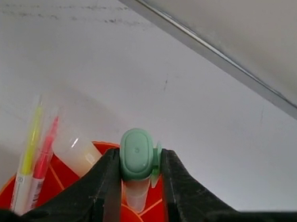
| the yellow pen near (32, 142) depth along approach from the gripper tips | 3.0 centimetres. |
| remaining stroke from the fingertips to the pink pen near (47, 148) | 2.9 centimetres. |
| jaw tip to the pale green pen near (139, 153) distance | 1.8 centimetres. |
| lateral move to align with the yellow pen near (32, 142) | 7.1 centimetres left. |
